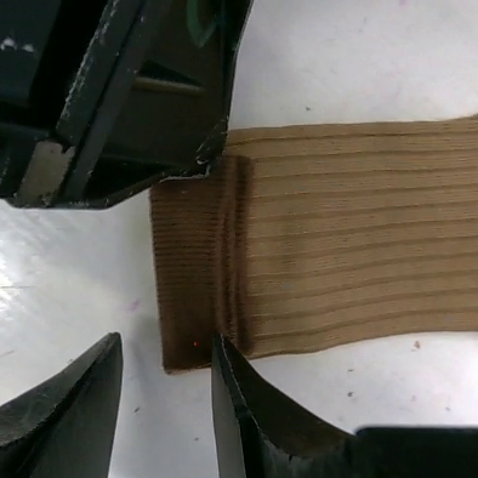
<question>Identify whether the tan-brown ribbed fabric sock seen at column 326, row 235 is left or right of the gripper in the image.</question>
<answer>right</answer>
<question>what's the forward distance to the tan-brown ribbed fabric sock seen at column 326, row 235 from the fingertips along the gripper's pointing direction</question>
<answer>4.3 cm</answer>
